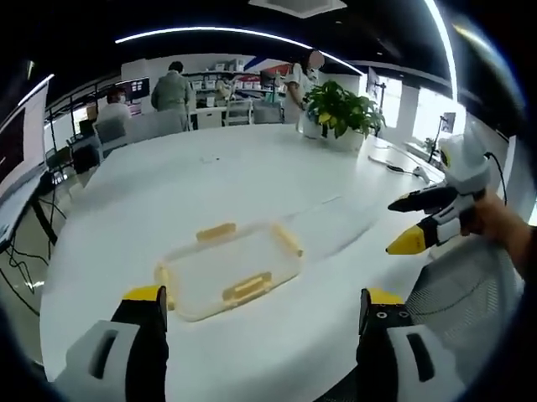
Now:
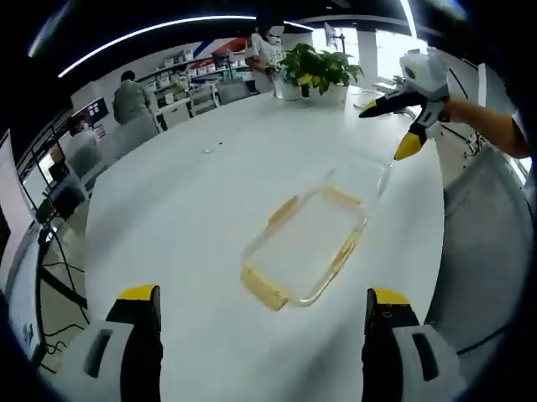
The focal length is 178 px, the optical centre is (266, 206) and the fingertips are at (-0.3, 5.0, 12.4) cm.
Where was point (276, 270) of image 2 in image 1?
[183, 279]
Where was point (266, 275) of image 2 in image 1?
[170, 278]
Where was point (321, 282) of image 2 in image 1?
[212, 308]
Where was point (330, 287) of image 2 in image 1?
[219, 316]
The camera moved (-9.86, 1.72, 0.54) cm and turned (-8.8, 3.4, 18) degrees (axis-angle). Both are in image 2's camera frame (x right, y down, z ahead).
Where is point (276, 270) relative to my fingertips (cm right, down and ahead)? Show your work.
In image 1: (183, 279)
Lens distortion: too large to triangulate
Estimated depth ≈ 20.3 cm
Right of the camera ≈ 1.3 cm
Down from the camera ≈ 7.6 cm
From the fingertips = (right, down, depth) - fingertips = (1.3, 7.6, 20.3) - (-0.3, 5.0, 12.4) = (1.6, 2.6, 7.9) cm
Between the fingers? no
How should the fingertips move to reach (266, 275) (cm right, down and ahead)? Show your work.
In image 1: (170, 278)
Lens distortion: too large to triangulate
Estimated depth ≈ 20.0 cm
Right of the camera ≈ 0.0 cm
Down from the camera ≈ 8.1 cm
From the fingertips = (right, down, depth) - fingertips = (0.0, 8.1, 20.0) - (-0.3, 5.0, 12.4) = (0.3, 3.1, 7.6) cm
Between the fingers? no
